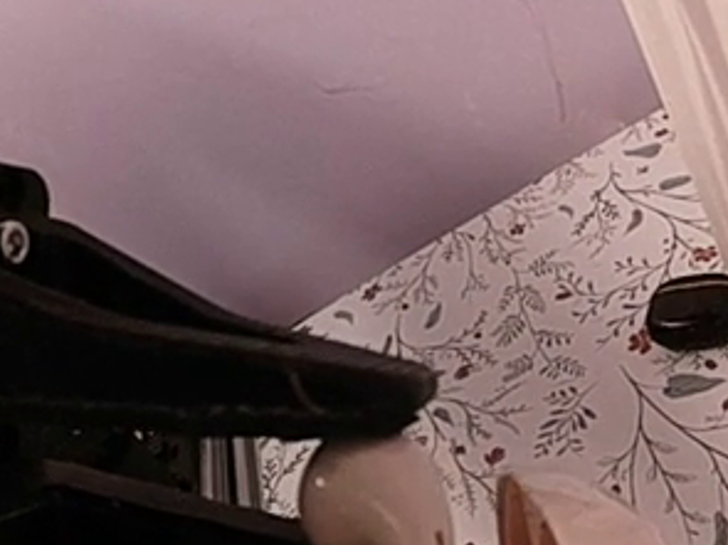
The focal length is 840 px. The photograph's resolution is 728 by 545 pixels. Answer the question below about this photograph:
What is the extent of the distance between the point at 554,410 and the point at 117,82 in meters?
0.423

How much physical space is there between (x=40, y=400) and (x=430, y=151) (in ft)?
2.131

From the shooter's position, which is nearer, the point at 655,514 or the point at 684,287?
the point at 655,514

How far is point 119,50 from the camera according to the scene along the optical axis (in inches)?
24.83

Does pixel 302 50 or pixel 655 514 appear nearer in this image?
pixel 655 514

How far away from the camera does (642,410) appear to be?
410 millimetres

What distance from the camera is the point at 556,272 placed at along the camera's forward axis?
54.4 centimetres

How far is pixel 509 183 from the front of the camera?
732mm

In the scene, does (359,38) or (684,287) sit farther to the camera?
(359,38)

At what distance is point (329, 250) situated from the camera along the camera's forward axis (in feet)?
2.402

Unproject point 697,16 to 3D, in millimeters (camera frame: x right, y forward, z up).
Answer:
(143, 336, 114)

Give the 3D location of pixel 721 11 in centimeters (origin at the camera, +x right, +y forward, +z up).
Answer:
(15.3, 33.3, 11.6)

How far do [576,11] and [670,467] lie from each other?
0.436 meters

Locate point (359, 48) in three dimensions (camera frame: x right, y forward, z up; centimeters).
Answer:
(-0.5, 66.2, 18.0)

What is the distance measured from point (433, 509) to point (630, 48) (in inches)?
27.28

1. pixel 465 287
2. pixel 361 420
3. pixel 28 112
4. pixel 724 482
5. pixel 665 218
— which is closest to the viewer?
pixel 361 420

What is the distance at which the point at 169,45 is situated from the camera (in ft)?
2.084

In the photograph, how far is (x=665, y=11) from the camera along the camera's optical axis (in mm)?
347

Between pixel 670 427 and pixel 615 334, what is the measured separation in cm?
8.6

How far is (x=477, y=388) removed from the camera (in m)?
0.495

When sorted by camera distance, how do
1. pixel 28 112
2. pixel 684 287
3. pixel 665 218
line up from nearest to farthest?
pixel 684 287
pixel 665 218
pixel 28 112

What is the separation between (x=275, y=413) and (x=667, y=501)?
1.082ft

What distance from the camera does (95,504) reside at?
0.086 metres
